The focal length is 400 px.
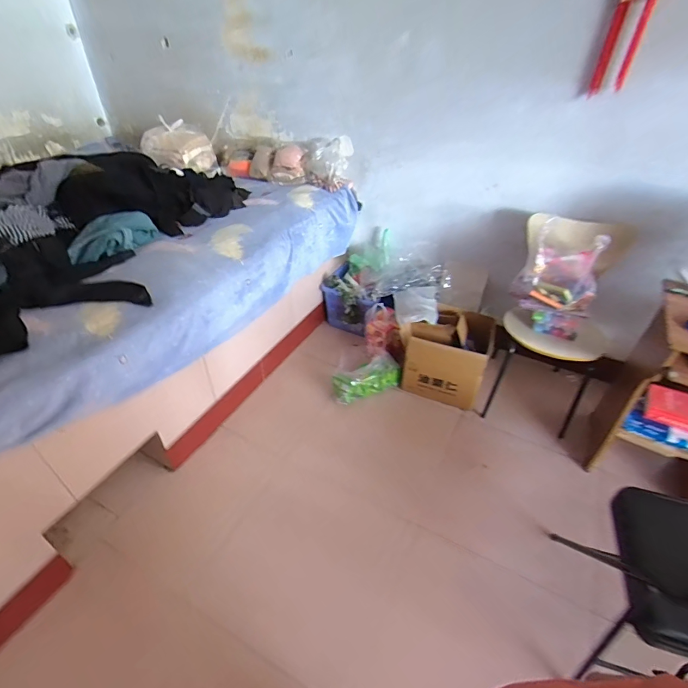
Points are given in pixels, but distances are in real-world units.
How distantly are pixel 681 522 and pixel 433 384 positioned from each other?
3.220 ft

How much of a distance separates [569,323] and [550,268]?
233 millimetres

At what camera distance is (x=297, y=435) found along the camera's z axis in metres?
1.87

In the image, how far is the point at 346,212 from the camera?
6.723ft

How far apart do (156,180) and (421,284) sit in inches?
49.92

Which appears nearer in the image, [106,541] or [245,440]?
[106,541]

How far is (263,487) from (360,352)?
0.83 metres

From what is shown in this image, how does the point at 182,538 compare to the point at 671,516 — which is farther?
the point at 182,538

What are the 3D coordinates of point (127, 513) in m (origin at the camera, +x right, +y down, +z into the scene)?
(-0.830, 0.650, 1.545)

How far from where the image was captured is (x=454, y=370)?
1.82m

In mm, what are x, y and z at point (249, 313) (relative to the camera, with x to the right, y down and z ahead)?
(-389, -124, 1660)

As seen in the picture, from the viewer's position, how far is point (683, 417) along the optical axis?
5.038ft

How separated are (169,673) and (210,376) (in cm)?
105.7

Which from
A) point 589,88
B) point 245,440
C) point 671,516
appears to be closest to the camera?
point 671,516

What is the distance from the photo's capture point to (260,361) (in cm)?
192.5

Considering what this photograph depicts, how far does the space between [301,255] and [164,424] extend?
934mm

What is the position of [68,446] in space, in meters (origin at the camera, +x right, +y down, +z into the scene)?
(-0.802, 0.297, 1.172)

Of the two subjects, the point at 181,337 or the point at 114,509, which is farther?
the point at 114,509

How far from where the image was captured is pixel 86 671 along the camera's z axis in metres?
1.38

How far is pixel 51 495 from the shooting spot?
117.6cm

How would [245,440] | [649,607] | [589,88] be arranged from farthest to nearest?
[245,440]
[589,88]
[649,607]

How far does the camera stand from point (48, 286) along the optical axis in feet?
4.23

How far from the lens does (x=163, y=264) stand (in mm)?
1466
